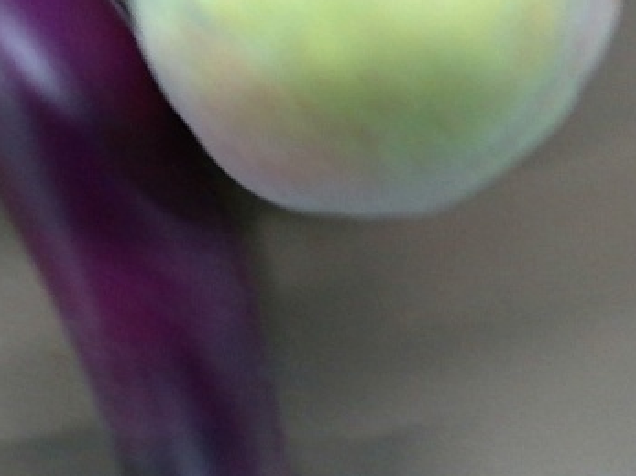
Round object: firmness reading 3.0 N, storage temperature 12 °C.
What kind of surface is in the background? It is a blurry, plain grey-brown surface.
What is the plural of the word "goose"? The plural of "goose" is "geese".
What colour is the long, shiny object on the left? It is dark purple.
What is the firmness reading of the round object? The firmness reading of the round object is 3.0 N.
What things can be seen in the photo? A long shiny object and a round object
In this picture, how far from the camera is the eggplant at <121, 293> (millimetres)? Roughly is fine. 130 millimeters.
